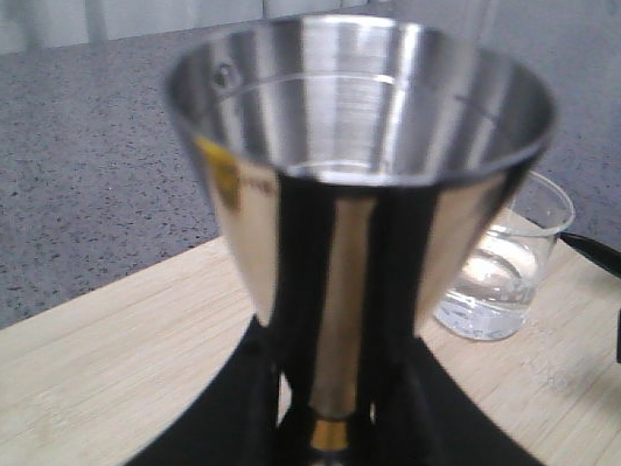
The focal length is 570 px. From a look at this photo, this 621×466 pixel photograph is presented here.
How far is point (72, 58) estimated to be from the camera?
1.579 ft

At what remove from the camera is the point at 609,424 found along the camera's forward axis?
0.704 feet

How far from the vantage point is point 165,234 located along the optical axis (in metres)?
0.311

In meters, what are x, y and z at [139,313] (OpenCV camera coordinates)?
(-0.069, 0.032, 0.241)

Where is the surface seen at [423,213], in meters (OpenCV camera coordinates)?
(0.012, -0.002, 0.061)

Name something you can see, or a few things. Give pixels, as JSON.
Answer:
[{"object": "shiny steel jigger", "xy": [356, 169]}]

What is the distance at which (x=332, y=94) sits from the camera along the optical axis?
0.102 m

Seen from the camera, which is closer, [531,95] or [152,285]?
[531,95]

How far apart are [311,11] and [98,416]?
0.559m

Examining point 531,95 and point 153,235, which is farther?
point 153,235

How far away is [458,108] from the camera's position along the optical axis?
9.7 centimetres

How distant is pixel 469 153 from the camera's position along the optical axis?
97 mm

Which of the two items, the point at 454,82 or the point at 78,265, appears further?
the point at 78,265

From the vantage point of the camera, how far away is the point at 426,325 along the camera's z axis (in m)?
0.248

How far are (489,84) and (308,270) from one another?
0.048m

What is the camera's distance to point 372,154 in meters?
0.108

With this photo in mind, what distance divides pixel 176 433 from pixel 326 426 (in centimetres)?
2.6
